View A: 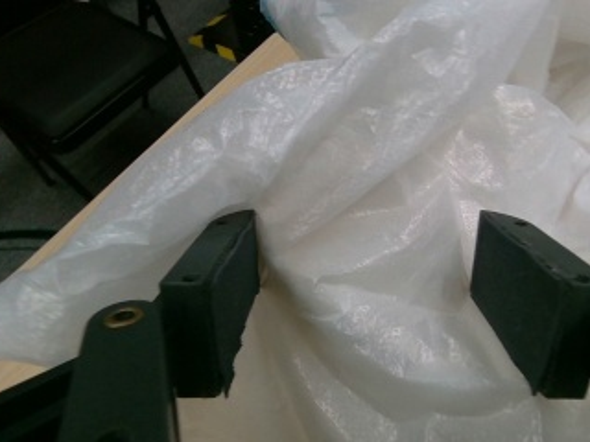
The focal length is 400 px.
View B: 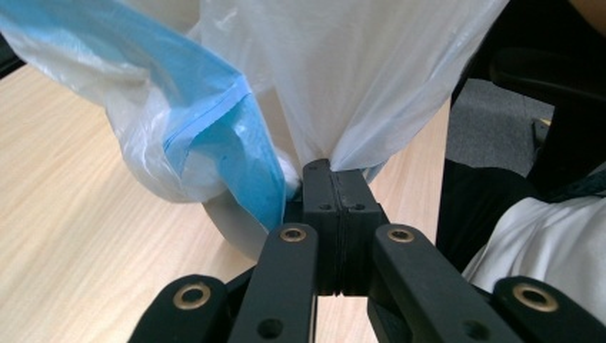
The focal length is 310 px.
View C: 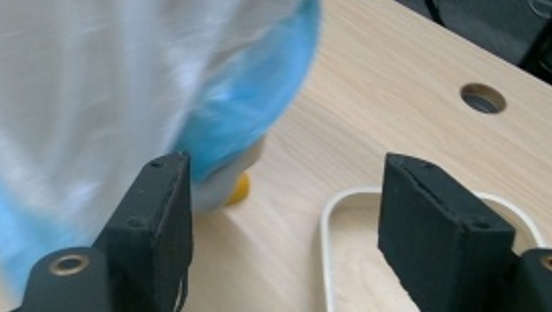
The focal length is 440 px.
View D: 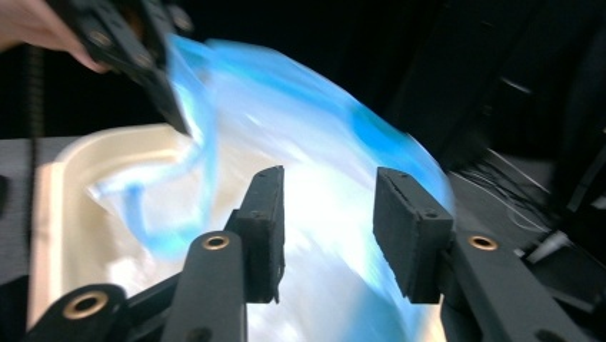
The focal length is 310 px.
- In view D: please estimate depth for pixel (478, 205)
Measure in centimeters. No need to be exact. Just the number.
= 185
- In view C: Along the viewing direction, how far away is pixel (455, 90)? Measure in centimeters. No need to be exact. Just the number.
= 50
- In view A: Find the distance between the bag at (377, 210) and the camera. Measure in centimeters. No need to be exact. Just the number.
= 12
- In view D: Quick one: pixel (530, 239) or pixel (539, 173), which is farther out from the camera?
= pixel (539, 173)
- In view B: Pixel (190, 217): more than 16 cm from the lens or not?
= yes
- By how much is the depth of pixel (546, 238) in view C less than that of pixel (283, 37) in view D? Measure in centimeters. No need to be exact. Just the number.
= 102
